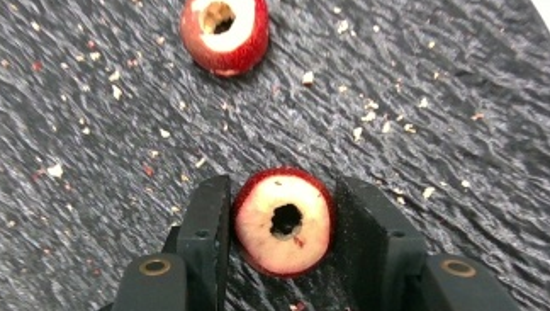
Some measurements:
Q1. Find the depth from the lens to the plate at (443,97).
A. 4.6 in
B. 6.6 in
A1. A

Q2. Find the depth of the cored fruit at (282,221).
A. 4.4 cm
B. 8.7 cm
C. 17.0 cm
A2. B

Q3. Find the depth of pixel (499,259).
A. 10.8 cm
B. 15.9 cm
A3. A

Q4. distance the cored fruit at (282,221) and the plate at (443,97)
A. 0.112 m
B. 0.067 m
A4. B

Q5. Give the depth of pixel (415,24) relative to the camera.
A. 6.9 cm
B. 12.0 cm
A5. B

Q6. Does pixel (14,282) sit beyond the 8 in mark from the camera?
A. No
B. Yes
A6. A

